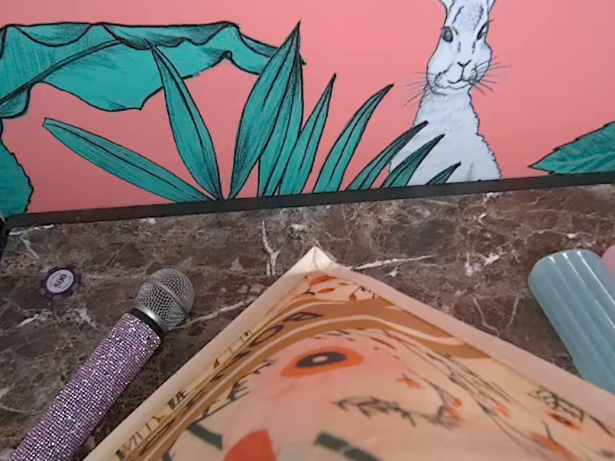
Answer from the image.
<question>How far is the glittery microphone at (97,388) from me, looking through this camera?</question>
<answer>It's about 42.0 centimetres away.</answer>
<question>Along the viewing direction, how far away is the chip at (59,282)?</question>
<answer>52.6 centimetres.</answer>
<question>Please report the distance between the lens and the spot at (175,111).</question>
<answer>Looks like 52.9 centimetres.</answer>
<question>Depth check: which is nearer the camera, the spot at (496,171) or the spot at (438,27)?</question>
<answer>Looks like the spot at (438,27).</answer>
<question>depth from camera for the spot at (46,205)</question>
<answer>About 60.6 centimetres from the camera.</answer>
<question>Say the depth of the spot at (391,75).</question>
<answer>Somewhere near 52.5 centimetres.</answer>
